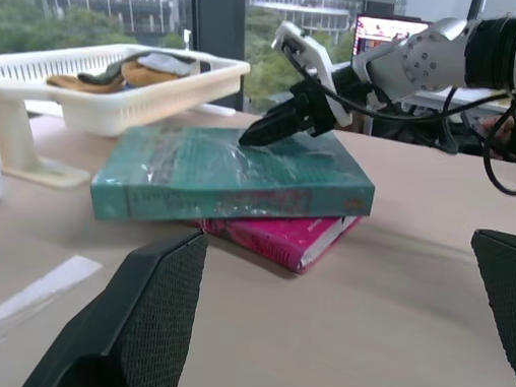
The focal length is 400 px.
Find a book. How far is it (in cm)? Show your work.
Position in the image: (230, 170)
Opposite edges: (98, 172), (364, 172)
Span in the image = 364 - 98 = 266 px
True span ≈ 23.8 cm
Distance = focal length * true span / span in the image = 400 * 23.8 / 266 = 35.8 cm
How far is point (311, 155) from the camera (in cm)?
41.7
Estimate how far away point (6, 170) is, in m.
0.441
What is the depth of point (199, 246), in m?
0.097
